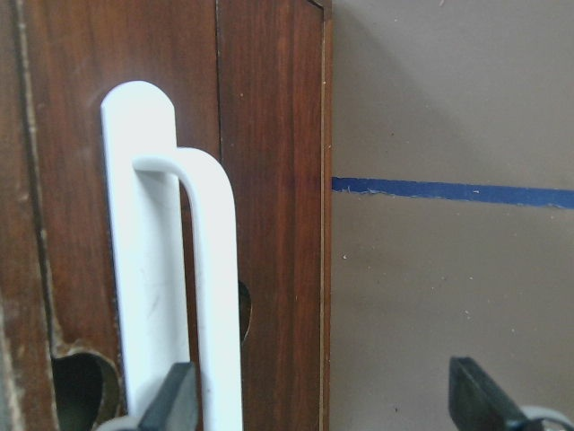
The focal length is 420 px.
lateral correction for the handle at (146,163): Left
